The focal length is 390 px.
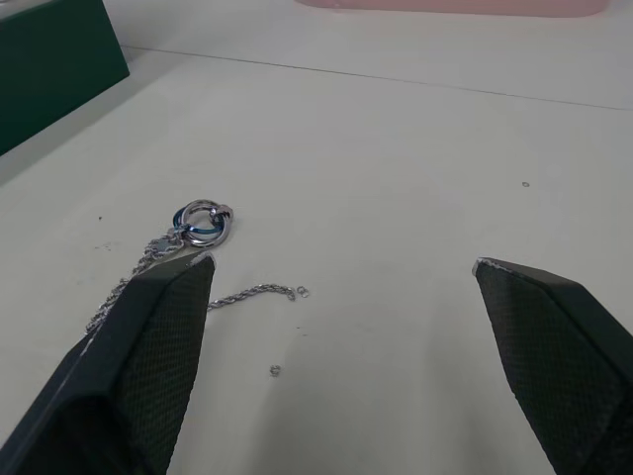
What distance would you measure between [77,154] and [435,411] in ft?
0.717

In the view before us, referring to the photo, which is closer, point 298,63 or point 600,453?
point 600,453

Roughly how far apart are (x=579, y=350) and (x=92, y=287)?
153 mm

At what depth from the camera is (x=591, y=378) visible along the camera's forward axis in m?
0.062

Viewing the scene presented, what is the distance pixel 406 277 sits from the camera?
0.145 m

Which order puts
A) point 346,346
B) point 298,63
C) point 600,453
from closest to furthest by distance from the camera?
point 600,453
point 346,346
point 298,63

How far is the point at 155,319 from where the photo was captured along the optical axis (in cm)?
6.5

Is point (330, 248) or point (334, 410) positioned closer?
point (334, 410)

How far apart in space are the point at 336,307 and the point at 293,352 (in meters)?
0.023

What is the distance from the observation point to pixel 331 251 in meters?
0.156

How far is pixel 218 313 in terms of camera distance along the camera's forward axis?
13.8 cm

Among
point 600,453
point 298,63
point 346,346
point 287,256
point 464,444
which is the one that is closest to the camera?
point 600,453

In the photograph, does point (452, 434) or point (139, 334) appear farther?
point (452, 434)

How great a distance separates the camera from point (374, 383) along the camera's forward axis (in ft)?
0.386

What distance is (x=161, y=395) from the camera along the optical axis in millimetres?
67

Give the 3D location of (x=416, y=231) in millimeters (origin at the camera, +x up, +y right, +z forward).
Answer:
(4, 43, 162)

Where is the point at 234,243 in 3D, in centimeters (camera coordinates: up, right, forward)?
(-0.2, -3.3, 16.1)

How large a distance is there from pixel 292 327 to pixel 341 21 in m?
0.324

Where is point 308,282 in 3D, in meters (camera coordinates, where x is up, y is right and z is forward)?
(-0.016, -0.003, 0.146)

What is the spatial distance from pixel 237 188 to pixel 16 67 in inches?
5.75

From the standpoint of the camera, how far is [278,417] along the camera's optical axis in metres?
0.112

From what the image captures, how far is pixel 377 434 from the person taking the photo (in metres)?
0.107

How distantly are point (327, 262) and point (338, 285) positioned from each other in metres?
0.012
